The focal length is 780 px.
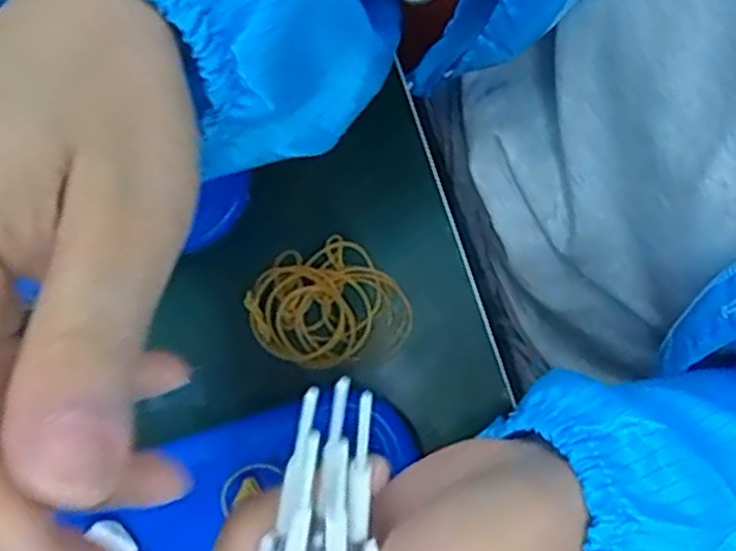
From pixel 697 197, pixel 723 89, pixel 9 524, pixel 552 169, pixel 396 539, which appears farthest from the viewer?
pixel 552 169

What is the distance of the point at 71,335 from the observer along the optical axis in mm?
142

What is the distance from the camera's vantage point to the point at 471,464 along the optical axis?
0.236 metres

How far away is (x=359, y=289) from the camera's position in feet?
1.179

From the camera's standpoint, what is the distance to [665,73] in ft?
0.894

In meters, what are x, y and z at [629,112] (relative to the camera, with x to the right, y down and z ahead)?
(0.106, -0.066, 0.303)

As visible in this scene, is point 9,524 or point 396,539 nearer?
point 9,524

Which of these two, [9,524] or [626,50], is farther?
[626,50]

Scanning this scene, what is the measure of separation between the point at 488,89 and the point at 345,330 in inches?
6.78

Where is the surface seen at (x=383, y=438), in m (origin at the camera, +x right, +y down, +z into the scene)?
(0.007, 0.067, 0.323)

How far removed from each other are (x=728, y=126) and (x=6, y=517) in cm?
23.4

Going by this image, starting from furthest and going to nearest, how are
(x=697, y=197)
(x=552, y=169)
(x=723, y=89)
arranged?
(x=552, y=169), (x=697, y=197), (x=723, y=89)

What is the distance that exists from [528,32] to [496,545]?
0.220 m

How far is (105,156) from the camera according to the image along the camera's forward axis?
0.158 m

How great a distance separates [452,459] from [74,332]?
0.450ft

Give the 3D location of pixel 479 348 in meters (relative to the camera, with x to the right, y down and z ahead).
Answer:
(0.054, 0.035, 0.372)

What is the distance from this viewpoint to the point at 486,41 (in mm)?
348

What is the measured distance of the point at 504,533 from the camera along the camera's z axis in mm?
199

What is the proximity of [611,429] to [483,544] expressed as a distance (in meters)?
0.064

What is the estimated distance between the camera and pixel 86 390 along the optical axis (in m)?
0.139

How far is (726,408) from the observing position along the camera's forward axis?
26.9cm

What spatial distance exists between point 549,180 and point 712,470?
0.205 metres

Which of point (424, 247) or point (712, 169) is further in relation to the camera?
point (424, 247)
